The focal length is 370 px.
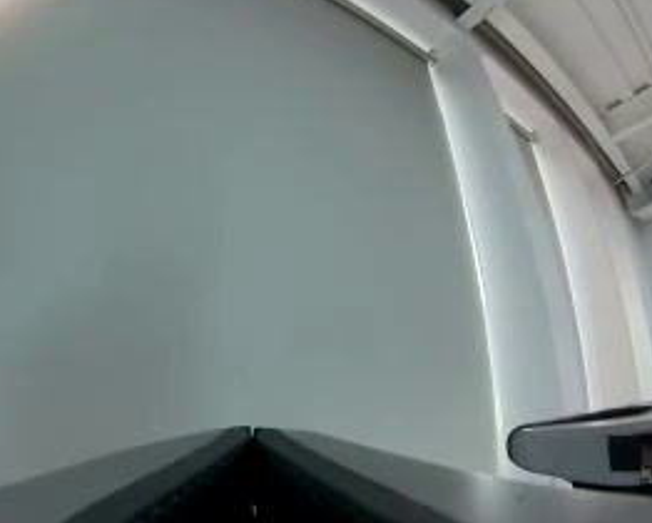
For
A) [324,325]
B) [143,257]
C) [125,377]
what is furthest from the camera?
[324,325]

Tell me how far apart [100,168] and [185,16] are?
0.545 meters

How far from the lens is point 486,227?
1.384 m

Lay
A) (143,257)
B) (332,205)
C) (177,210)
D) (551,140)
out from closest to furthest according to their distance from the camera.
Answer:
(143,257) < (177,210) < (332,205) < (551,140)

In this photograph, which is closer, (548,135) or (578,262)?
(578,262)

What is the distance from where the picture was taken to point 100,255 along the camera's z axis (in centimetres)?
52.9

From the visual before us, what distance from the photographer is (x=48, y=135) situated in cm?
51.7

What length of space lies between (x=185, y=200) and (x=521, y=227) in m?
1.140

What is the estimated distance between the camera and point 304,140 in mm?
949

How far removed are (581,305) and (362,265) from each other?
1.738 metres

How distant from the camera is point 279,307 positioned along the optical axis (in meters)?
0.735

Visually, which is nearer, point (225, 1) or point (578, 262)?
point (225, 1)

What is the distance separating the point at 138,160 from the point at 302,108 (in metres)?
0.518

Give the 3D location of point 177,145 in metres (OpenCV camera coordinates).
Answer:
(-0.292, -0.234, 0.692)

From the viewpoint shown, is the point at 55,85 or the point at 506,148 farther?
the point at 506,148

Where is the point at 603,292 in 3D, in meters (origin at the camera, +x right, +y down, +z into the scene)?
(1.555, 0.181, 1.928)

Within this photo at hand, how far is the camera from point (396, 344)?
3.055ft

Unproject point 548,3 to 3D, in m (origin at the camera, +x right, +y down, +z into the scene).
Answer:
(1.328, -1.433, 1.788)

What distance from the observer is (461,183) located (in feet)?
4.905

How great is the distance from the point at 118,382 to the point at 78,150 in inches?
15.91

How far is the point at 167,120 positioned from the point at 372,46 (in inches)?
41.83

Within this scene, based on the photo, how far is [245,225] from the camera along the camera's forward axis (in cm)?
74.1

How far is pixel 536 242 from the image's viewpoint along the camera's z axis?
4.161 feet
